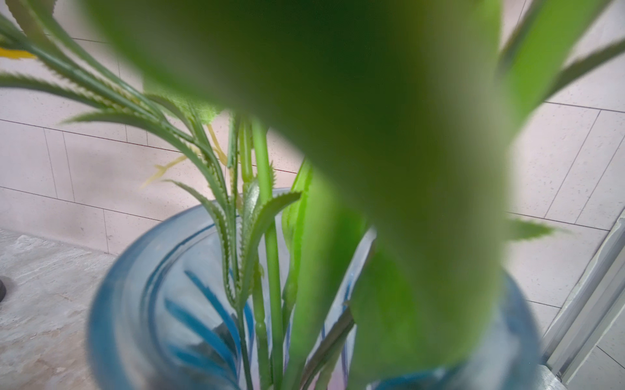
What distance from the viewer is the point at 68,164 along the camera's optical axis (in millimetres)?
357

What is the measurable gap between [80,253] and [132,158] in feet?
0.703

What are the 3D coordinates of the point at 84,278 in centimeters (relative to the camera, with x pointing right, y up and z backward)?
(-36.3, -11.7, -35.8)

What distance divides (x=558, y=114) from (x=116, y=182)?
2.076ft

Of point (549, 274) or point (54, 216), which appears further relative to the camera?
point (54, 216)

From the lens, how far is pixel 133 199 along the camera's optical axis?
1.195ft

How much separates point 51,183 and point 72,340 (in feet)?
0.857

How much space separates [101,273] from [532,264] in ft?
2.221

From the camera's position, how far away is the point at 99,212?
1.229 feet

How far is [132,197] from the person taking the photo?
0.364 metres

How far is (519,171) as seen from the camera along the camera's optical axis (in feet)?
0.956

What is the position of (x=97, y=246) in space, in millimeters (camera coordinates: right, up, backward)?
(-381, -77, -400)

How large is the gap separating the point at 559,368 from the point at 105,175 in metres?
0.758

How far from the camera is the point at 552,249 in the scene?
30.4cm

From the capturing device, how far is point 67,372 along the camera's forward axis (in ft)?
0.761

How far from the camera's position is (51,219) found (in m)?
0.395

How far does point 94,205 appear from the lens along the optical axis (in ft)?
1.220

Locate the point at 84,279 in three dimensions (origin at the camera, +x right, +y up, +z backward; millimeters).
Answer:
(-361, -117, -356)

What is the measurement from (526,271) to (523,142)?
174 mm
